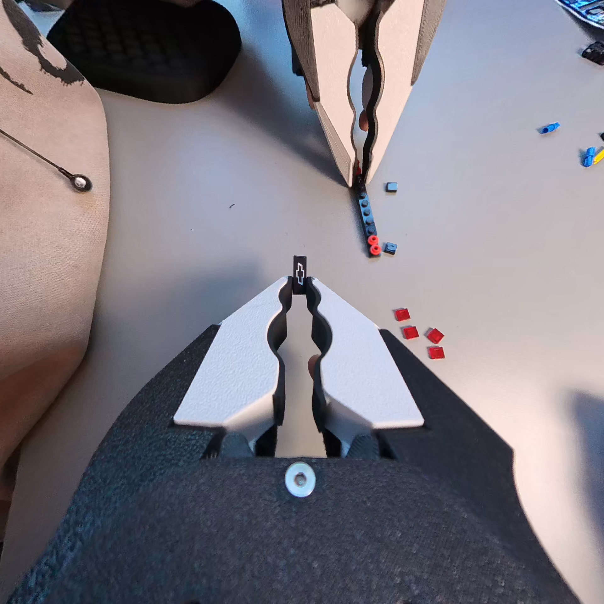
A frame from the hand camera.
Say the depth of the beige sleeve near x=42, y=196.
Answer:
The z-distance from the camera to the beige sleeve near x=42, y=196 is 6.4 in.
Is the white emblem near x=299, y=274 in front of the spot at x=312, y=127, as seen from the camera? Return a boolean.
Answer:
true
I need the actual distance from the white emblem near x=299, y=274 to the beige sleeve near x=42, y=196, not the on-screen one.
Answer:
Going straight from the white emblem near x=299, y=274 to the beige sleeve near x=42, y=196 covers 6.9 in.
How far is the spot at x=246, y=271 from me, looking through this camera?
Answer:
The spot at x=246, y=271 has a depth from the camera of 7.7 in.
